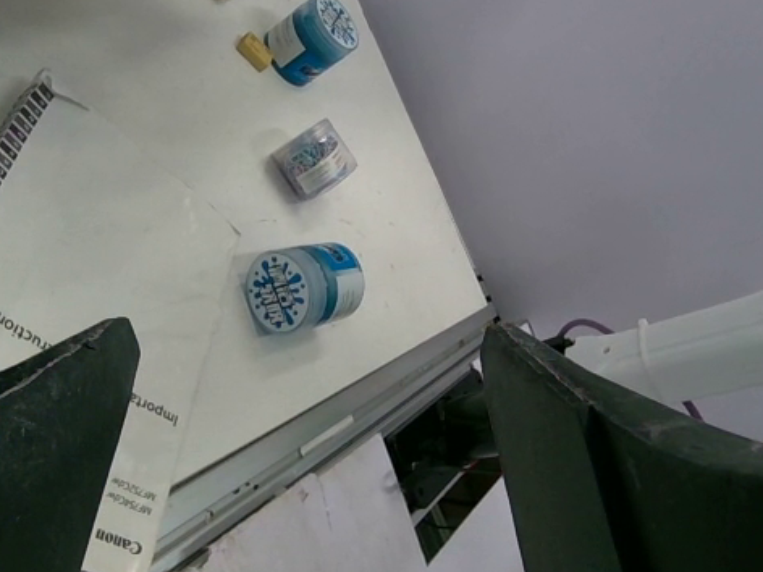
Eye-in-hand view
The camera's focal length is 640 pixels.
(1) Would the gripper, opening to 5 in, be too small for the blue jar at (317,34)?
Solution: No
(2) Horizontal centring check: should the small yellow block at (256,54) move left or right, with the camera held still?
Solution: right
